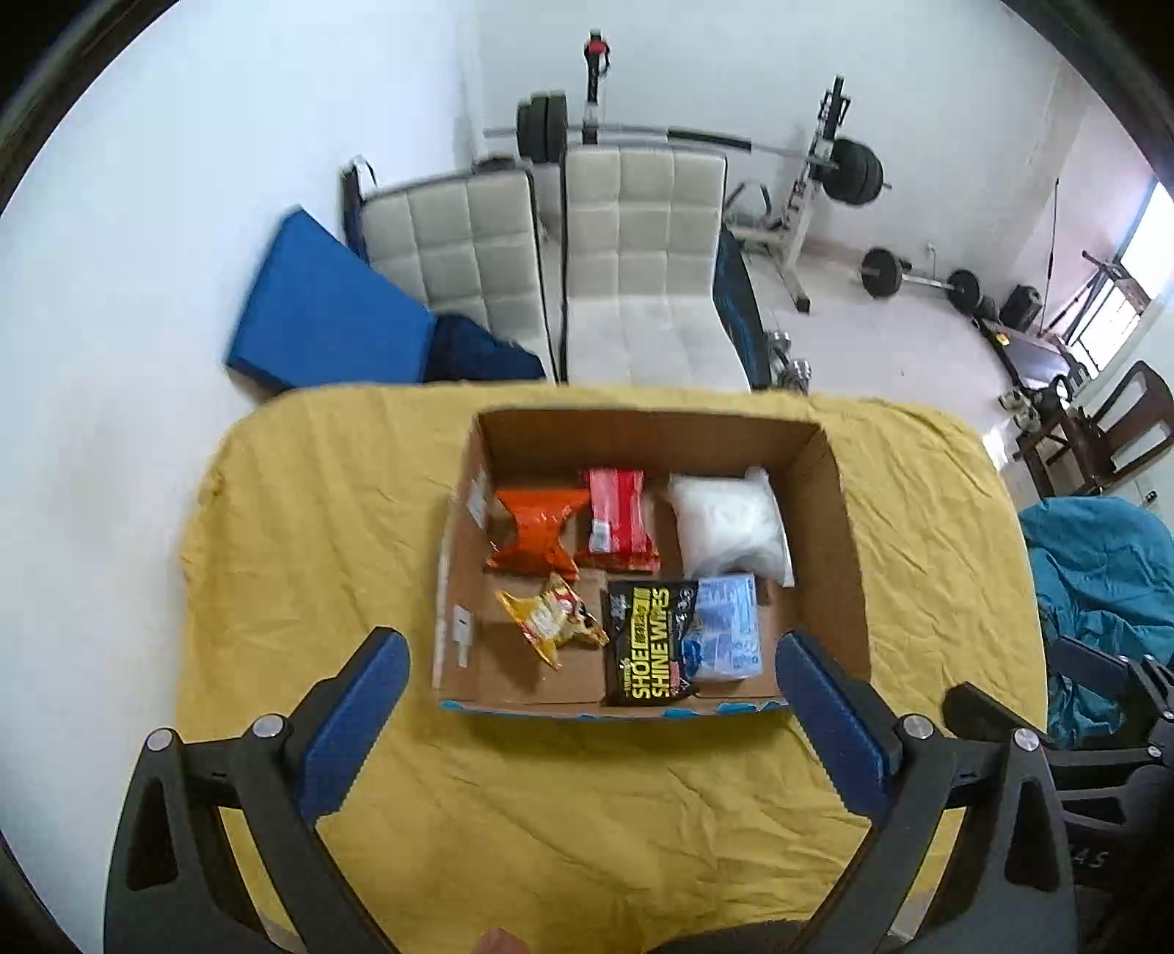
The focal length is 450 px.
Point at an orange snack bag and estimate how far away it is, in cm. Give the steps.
Position in the image: (540, 533)
Edges: (533, 574), (542, 489)
Size in pixels = √((542 - 533)² + (574 - 489)²) = 85 px
Real size ≈ 7.8 cm
Distance = focal length × real size / size in pixels = 450 × 7.8 / 85 = 41.3 cm
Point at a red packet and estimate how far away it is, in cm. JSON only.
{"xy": [621, 522], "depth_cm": 41.2}
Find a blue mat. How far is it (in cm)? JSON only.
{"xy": [316, 309], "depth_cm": 56.2}
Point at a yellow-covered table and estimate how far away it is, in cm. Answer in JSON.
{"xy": [588, 793], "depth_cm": 32.9}
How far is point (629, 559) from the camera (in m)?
0.414
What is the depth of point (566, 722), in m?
0.359
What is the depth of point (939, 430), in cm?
52.3
